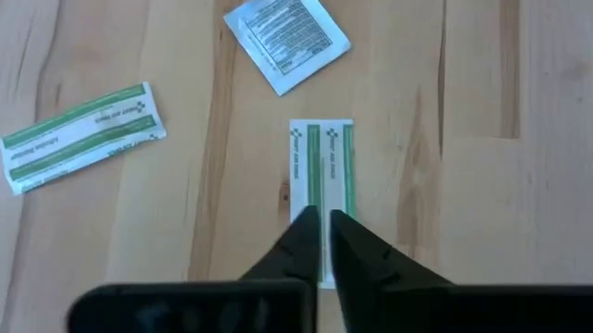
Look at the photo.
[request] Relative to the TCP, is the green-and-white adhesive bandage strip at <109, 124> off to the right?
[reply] No.
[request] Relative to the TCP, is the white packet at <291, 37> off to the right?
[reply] No.
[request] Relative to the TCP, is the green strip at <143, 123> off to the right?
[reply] No.
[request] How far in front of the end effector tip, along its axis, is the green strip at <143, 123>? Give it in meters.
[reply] I'd say 0.068 meters.
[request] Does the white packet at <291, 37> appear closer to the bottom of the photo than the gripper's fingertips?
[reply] No.
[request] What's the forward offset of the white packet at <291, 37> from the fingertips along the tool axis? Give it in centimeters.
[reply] 9.2 centimeters forward.
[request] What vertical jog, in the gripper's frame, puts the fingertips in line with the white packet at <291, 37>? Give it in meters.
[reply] Go 0.068 meters up.
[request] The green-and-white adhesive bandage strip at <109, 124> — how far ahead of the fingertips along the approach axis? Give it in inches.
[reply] That'd be 2.7 inches.
